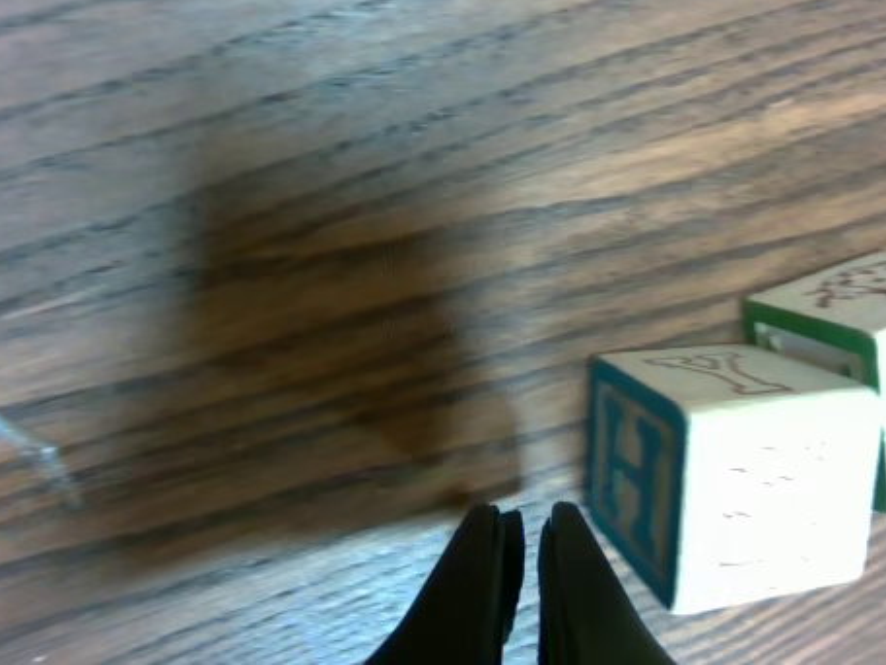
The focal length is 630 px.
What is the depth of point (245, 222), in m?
0.09
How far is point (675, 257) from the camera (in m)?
0.11
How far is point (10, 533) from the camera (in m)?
0.09
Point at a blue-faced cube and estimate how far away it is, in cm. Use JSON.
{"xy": [731, 432], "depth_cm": 8.1}
